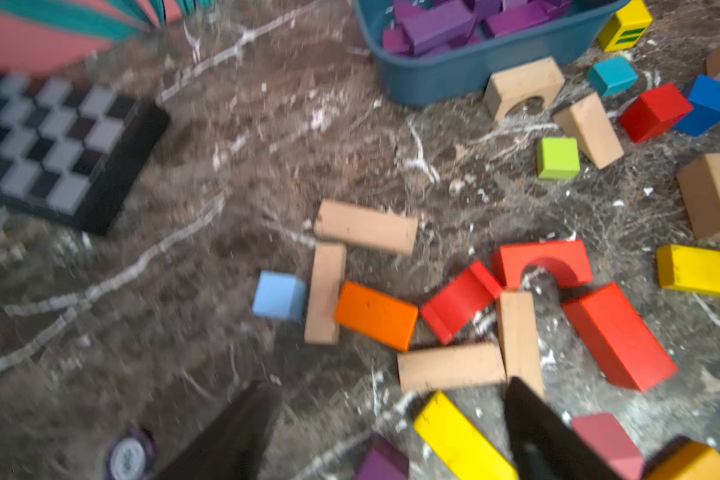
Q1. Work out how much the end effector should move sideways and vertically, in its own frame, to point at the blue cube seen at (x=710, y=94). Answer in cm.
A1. right 27.2 and up 7.3

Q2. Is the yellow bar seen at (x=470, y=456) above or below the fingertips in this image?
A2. below

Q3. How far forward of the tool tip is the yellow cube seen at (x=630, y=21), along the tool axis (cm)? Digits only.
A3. 26.6

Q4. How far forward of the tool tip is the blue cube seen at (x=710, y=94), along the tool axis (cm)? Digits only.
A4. 19.8

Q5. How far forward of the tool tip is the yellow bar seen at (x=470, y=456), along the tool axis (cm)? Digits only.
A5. 4.5

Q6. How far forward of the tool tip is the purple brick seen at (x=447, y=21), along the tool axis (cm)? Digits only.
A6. 26.5

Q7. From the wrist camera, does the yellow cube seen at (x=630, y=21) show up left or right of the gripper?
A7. right

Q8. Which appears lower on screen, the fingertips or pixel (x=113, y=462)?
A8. pixel (x=113, y=462)

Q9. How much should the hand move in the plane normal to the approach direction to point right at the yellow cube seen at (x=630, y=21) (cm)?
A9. right 23.5 and up 12.9

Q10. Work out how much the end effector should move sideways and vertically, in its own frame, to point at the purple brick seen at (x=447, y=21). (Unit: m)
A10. right 0.060 and up 0.129

